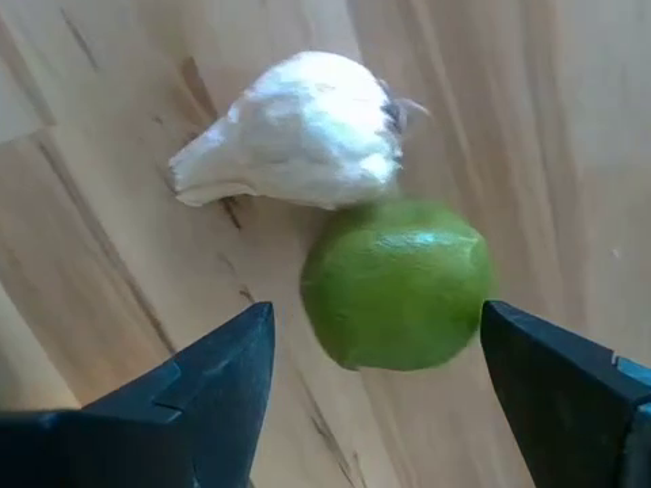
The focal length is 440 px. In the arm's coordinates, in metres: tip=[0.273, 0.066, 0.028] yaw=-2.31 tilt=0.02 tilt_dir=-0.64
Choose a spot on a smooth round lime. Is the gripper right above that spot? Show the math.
Smooth round lime: pixel (398, 283)
Where the gripper would land: (387, 320)
Offset right in the image: about 0.002 m
Offset up in the image: about 0.010 m
Image right, in the arm's axes = (cos(yaw), sin(yaw)) = (cos(-2.31), sin(-2.31)) = (-0.674, -0.739)
Image up, in the arm's axes = (-sin(yaw), cos(yaw)) = (0.739, -0.674)
Move = offset right * image right + offset up * image up = 0.002 * (-0.674, -0.739) + 0.010 * (0.739, -0.674) = (0.006, -0.008) m
Target = tip + move = (0.273, 0.066) + (0.006, -0.008) = (0.279, 0.058) m
Length of the move = sqrt(0.006^2 + (-0.008)^2) = 0.010 m
Lined up (within 0.02 m)? 0.010 < 0.02, so yes
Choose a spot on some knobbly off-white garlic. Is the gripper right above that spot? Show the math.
Knobbly off-white garlic: pixel (289, 130)
Where the gripper would land: (387, 320)
Offset right in the image: about -0.023 m
Offset up in the image: about 0.045 m
Image right, in the arm's axes = (cos(yaw), sin(yaw)) = (cos(-2.31), sin(-2.31)) = (-0.674, -0.739)
Image up, in the arm's axes = (-sin(yaw), cos(yaw)) = (0.739, -0.674)
Move = offset right * image right + offset up * image up = -0.023 * (-0.674, -0.739) + 0.045 * (0.739, -0.674) = (0.049, -0.013) m
Target = tip + move = (0.273, 0.066) + (0.049, -0.013) = (0.322, 0.053) m
Length of the move = sqrt(0.049^2 + (-0.013)^2) = 0.051 m
Lined up (within 0.02 m)? 0.051 >= 0.02, so no
